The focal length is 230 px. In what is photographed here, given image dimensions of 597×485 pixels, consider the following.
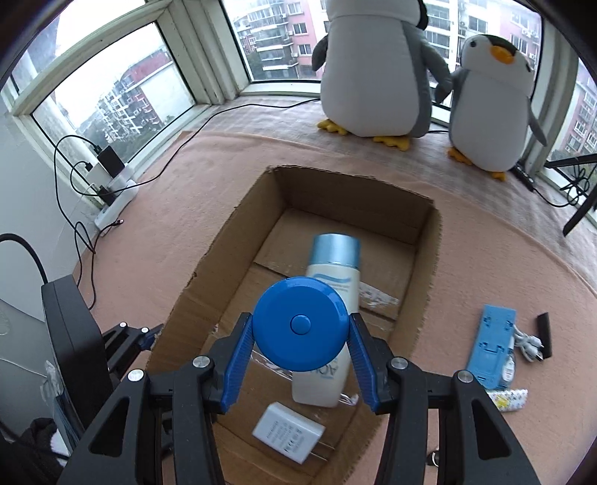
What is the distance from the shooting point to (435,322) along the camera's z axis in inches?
7.09

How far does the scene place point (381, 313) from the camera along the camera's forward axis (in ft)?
0.618

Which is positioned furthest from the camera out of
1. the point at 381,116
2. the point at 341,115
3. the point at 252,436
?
the point at 341,115

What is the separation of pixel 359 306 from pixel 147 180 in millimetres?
469

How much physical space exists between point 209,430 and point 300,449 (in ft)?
0.412

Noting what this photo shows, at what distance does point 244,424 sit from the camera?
16.5 cm

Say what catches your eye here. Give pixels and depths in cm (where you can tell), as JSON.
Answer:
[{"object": "smooth round blue disc", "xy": [301, 325], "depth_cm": 11.0}, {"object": "cardboard box", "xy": [425, 284], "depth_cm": 14.4}, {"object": "white bottle", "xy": [343, 288]}]

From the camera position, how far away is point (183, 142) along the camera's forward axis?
0.425 m

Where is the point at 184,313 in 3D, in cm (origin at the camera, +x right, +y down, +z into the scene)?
(-9.9, 4.6, 17.7)

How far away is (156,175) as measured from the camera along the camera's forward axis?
38.8 cm

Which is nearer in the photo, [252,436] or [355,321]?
[355,321]

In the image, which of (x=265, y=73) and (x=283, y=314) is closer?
(x=283, y=314)

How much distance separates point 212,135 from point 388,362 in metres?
0.488

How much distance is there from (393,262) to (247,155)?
275 millimetres

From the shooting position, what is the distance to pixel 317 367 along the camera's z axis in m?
0.107

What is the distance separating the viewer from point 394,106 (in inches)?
9.55

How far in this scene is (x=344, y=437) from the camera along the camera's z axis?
0.453 feet

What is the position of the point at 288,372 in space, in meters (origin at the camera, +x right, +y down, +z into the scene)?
(-0.010, 0.097, 0.181)
